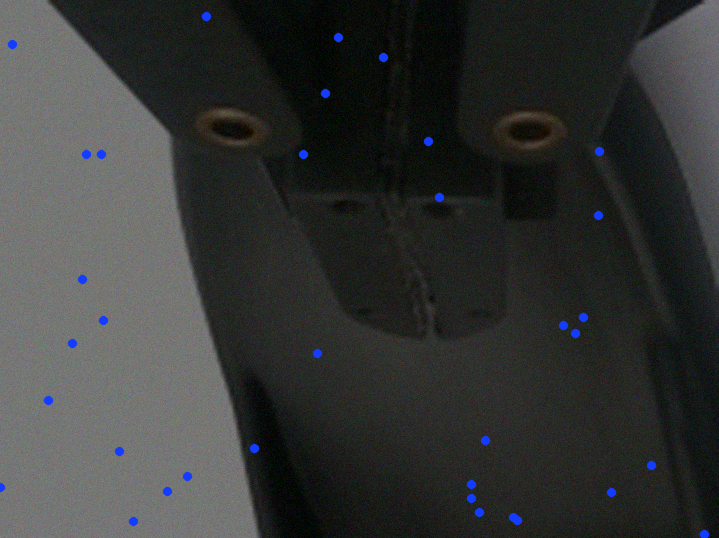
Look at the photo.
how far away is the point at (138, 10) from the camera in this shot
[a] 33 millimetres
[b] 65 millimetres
b
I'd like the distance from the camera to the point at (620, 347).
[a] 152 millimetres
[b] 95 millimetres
a
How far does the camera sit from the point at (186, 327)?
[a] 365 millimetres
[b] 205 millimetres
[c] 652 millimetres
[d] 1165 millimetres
b
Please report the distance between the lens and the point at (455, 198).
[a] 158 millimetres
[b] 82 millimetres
b
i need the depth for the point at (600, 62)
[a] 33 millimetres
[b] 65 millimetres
b
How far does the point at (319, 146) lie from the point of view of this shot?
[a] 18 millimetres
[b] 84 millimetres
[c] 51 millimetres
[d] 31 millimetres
b
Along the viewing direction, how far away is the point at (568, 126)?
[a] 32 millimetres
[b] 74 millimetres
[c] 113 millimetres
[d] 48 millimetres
b
